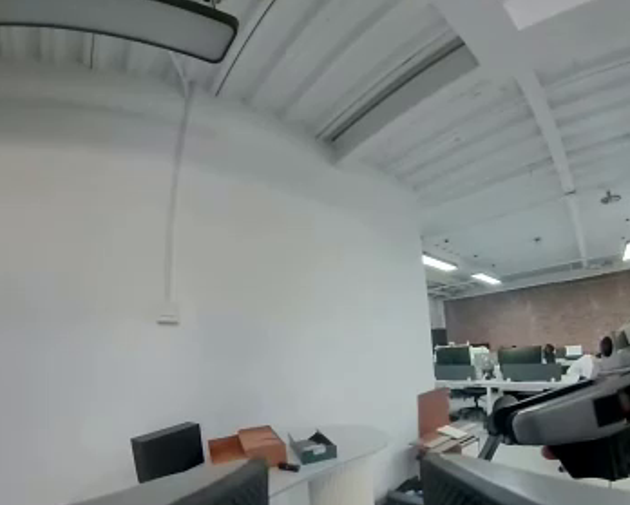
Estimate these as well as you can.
Measured from the camera, the spot at pixel x=469, y=236 is 3.3 m away.
Seen from the camera, the spot at pixel x=171, y=107 lies at a depth of 1.4 m.
Going straight from the spot at pixel x=540, y=281 to the spot at pixel x=247, y=391 covers 5.3 m.
Along the camera's viewing axis, the spot at pixel x=268, y=134 is 1.7 m out.
Going straight from the spot at pixel x=268, y=134 to the spot at pixel x=171, y=107 covers 0.6 m.
The photo places the spot at pixel x=390, y=91 at a depth of 1.6 m.
